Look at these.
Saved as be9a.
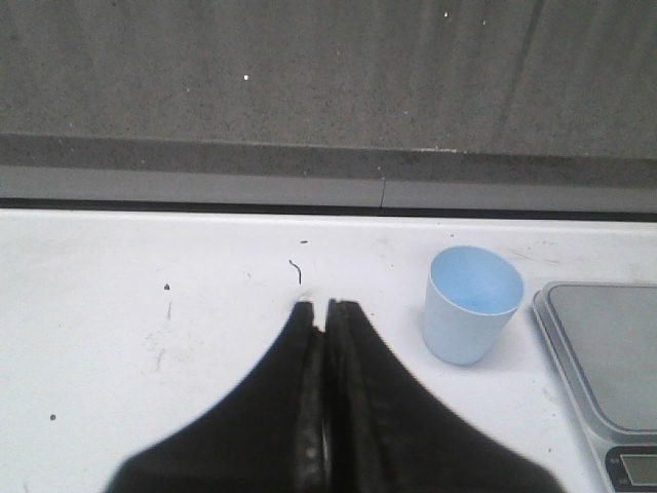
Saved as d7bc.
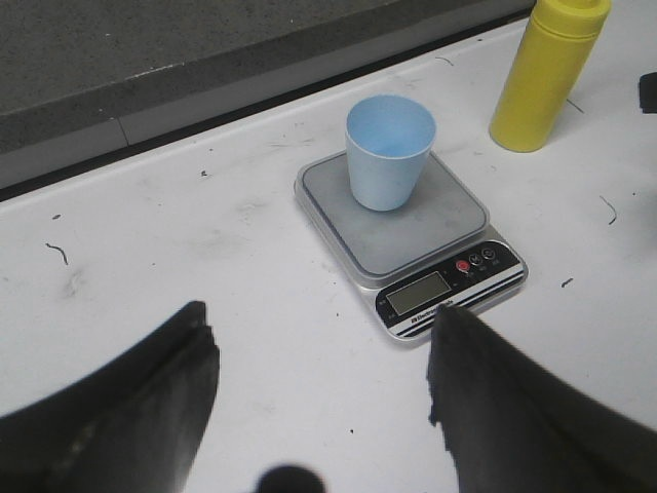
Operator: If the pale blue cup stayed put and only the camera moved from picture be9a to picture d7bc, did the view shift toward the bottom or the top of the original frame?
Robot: The bottom.
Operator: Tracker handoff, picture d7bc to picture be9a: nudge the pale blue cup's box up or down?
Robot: Down.
